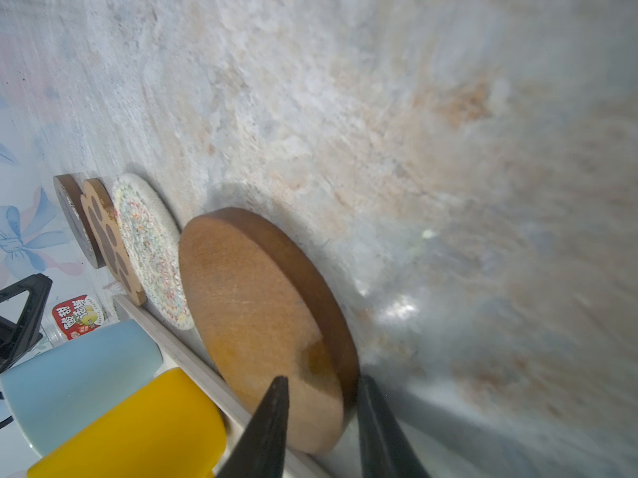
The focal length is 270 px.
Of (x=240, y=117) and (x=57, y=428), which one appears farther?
(x=57, y=428)

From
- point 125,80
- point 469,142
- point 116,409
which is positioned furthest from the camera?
point 116,409

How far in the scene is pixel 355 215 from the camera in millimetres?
73

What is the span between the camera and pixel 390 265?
0.231ft

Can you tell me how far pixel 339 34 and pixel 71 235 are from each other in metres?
0.759

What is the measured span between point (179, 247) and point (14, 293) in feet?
0.960

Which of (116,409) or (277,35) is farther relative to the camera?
(116,409)

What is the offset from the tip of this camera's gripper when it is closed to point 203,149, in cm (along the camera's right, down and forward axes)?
(-4.8, -8.5, 1.7)

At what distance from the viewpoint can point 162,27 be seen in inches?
4.01

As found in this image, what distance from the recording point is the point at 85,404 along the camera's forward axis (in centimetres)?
23.9

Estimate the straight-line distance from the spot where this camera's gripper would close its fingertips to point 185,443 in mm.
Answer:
154

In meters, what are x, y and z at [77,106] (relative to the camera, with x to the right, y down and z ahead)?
(-0.182, -0.094, 0.205)

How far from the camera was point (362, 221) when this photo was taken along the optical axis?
0.237 feet

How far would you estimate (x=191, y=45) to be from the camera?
0.310 ft

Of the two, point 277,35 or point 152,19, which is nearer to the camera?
point 277,35

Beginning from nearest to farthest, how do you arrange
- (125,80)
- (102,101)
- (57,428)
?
(125,80) → (102,101) → (57,428)

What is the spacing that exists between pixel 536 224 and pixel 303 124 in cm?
5.8

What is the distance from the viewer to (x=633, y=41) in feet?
0.116

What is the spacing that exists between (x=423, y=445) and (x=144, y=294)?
26.3cm

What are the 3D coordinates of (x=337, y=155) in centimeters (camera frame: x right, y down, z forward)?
(0.5, -2.1, 7.1)

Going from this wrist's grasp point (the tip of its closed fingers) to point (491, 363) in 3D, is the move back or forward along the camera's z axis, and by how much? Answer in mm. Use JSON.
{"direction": "back", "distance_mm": 33}

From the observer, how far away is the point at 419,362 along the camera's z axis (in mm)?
75

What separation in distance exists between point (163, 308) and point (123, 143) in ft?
0.370

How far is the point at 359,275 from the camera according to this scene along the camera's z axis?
3.10 inches

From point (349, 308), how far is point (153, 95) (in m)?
0.124

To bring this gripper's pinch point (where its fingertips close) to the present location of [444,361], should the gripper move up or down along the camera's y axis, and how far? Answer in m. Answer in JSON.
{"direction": "up", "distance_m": 0.020}

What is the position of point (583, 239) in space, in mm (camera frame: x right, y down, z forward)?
(45, 0, 45)
